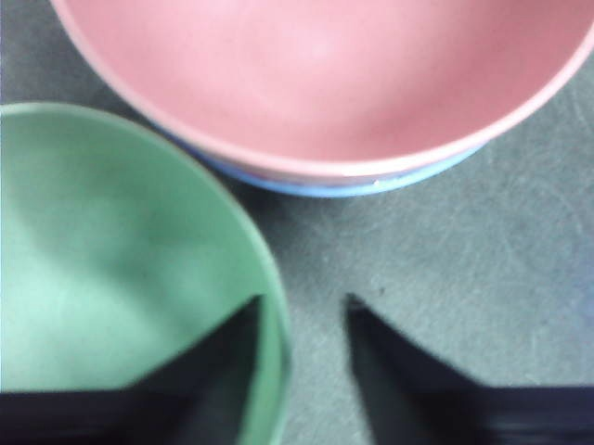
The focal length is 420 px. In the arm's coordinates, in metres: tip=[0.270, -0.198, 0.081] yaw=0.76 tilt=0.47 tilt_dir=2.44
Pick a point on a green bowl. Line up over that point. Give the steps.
Green bowl: pixel (131, 254)
Going straight down, the gripper lands at: (316, 303)
Error right in the picture ≈ -0.085 m
Error up in the picture ≈ 0.024 m
Picture right, in the arm's axes = (cos(yaw), sin(yaw)) = (cos(0.76), sin(0.76)) = (0.725, 0.689)
Picture up, in the arm's axes = (-sin(yaw), cos(yaw)) = (-0.689, 0.725)
Move = error right * picture right + error up * picture up = -0.085 * (0.725, 0.689) + 0.024 * (-0.689, 0.725) = (-0.078, -0.041) m
Target = tip + move = (0.270, -0.198) + (-0.078, -0.041) = (0.192, -0.239) m
Length of the move = sqrt((-0.078)^2 + (-0.041)^2) = 0.088 m
Lined up to begin with (within 0.02 m)? 0.088 >= 0.02, so no
